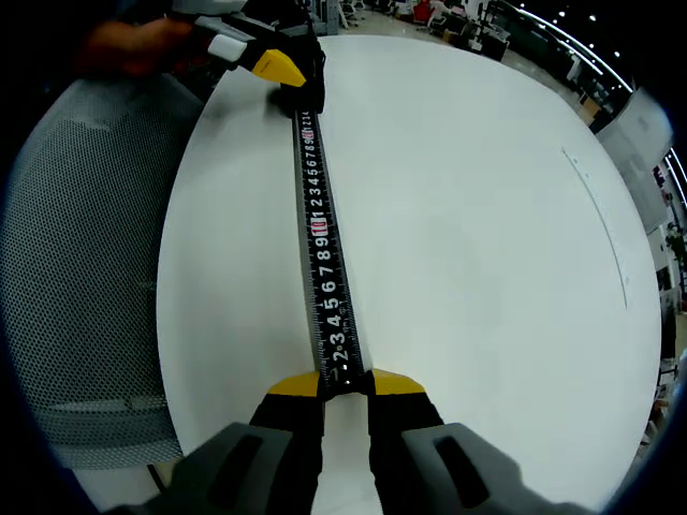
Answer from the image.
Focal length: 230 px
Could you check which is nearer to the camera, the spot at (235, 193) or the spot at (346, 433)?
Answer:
The spot at (346, 433).
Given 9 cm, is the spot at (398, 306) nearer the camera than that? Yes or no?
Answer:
No.
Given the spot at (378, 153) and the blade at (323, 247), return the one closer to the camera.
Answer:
The blade at (323, 247).
